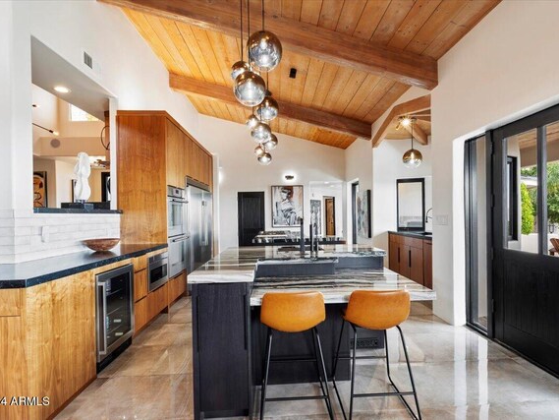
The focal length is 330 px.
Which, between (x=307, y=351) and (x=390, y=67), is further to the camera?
(x=390, y=67)

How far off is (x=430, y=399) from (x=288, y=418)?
0.98 m

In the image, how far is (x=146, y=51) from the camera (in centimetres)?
520

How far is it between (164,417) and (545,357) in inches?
115

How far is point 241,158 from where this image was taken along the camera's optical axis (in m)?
8.82

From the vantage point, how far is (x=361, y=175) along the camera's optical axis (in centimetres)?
748

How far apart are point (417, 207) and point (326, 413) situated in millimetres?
5275

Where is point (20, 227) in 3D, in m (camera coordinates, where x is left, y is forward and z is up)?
(1.96, 2.57, -0.13)

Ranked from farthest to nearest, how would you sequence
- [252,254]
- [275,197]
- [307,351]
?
1. [275,197]
2. [252,254]
3. [307,351]

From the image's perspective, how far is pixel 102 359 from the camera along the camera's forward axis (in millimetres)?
2720

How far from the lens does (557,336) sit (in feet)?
8.07

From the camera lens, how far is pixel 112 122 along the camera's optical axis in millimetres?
4044

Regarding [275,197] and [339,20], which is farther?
[275,197]

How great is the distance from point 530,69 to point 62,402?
409 cm

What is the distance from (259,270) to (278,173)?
6.37 m

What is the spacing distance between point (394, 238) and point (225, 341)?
4731 mm

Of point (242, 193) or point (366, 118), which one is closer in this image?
point (366, 118)

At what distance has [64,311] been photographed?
2.21m

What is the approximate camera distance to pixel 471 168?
362 centimetres

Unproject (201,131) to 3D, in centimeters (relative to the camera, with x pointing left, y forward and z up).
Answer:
(205, 884, 209)

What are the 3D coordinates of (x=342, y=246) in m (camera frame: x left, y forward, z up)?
(-0.67, 3.45, -0.38)

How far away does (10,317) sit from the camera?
188 cm

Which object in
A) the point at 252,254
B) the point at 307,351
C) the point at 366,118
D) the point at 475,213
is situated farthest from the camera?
the point at 366,118
